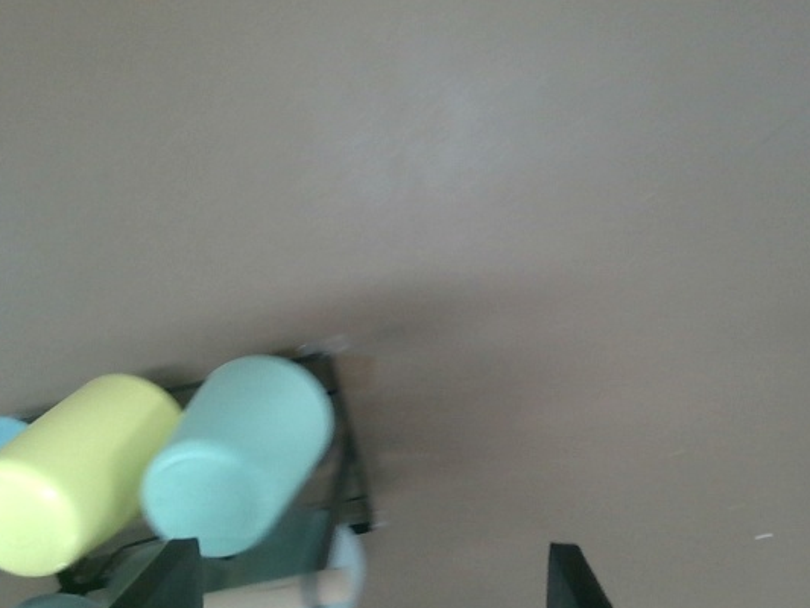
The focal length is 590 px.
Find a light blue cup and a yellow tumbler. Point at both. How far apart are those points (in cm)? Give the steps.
Light blue cup: at (251, 438), depth ≈ 25.9 cm
Yellow tumbler: at (55, 491), depth ≈ 24.1 cm
Difference across the image ≈ 7.9 cm
Depth difference = 25.9 − 24.1 = 1.8 cm
Distance = √(difference across the image² + depth difference²) = √(7.9² + 1.8²) = 8.1 cm
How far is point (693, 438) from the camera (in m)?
0.422
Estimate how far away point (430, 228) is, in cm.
38.5
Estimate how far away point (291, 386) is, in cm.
30.6
